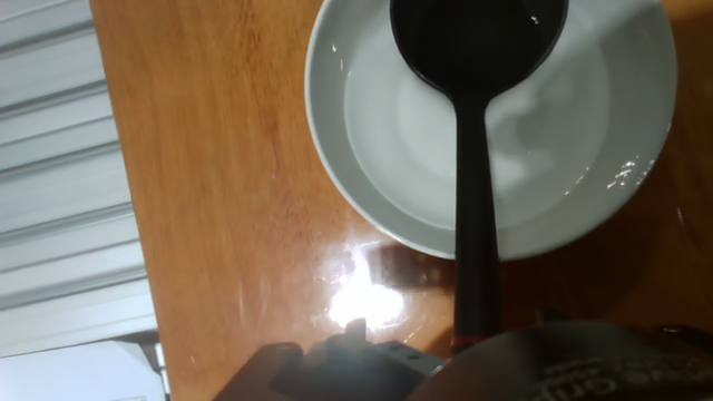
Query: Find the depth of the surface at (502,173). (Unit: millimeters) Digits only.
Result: 306
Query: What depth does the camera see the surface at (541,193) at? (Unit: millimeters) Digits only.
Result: 292
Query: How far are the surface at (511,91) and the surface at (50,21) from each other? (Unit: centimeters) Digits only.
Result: 32.9
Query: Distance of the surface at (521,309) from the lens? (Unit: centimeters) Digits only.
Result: 31.8
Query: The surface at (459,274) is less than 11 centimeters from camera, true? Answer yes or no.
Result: No.
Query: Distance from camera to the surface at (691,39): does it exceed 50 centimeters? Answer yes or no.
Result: No.
